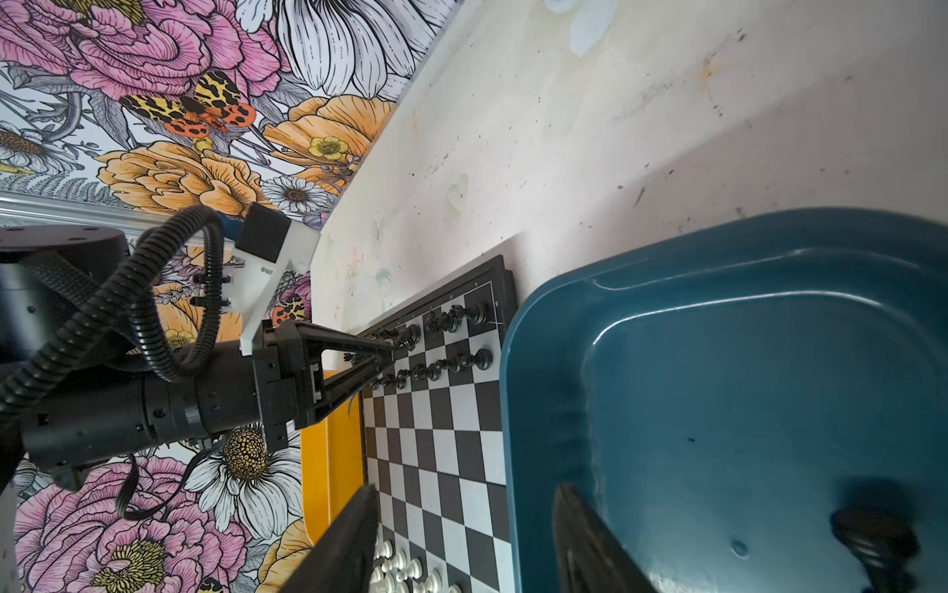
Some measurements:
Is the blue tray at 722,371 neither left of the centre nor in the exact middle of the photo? yes
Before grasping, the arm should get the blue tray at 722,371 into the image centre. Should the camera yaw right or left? right
